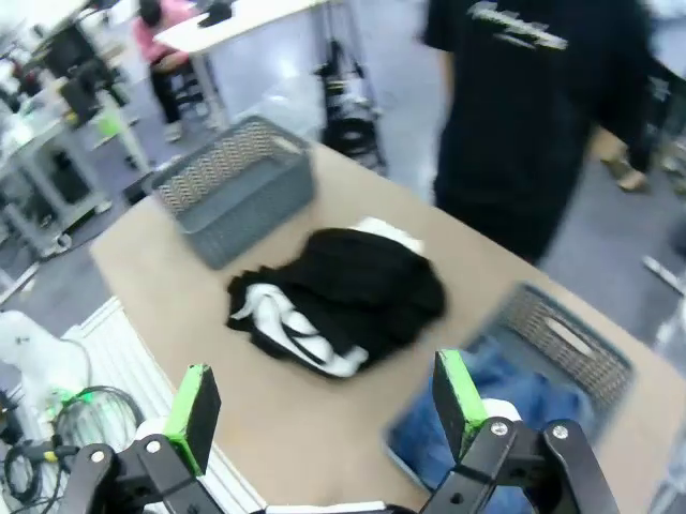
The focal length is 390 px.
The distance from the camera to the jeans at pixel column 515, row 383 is 42.6 cm.
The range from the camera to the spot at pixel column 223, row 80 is 292.7 cm.
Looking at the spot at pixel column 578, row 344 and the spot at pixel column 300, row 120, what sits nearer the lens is the spot at pixel column 578, row 344.
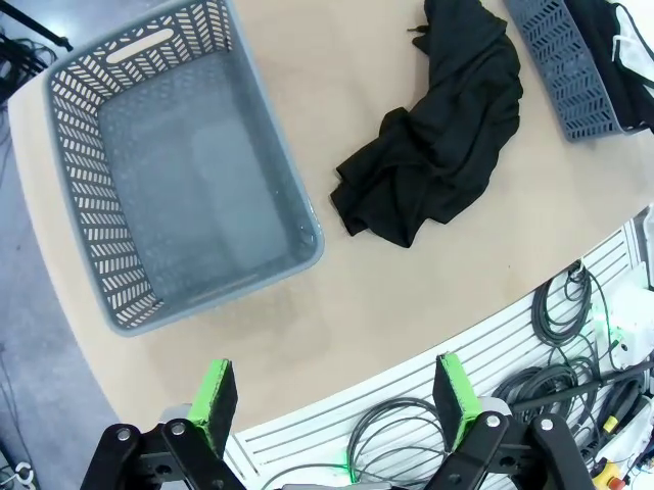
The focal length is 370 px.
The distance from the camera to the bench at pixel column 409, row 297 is 46.7 cm.
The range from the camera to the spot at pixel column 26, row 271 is 117.6 cm.
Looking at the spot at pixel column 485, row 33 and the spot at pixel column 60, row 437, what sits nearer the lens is the spot at pixel column 485, row 33.
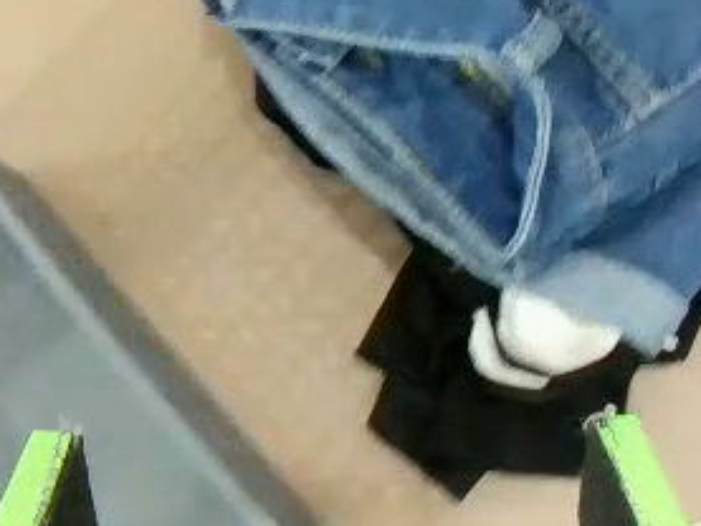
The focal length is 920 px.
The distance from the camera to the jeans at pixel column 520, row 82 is 30.2 cm.
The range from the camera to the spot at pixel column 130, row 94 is 47.6 cm.
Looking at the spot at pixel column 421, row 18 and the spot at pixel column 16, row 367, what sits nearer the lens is the spot at pixel column 421, row 18.
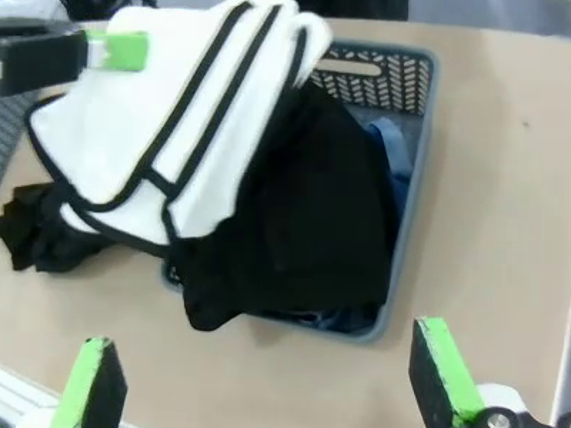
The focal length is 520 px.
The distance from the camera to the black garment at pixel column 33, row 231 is 68.0 cm.
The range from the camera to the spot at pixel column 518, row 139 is 57.6 cm.
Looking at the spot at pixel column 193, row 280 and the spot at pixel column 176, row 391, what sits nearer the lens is the spot at pixel column 193, row 280.
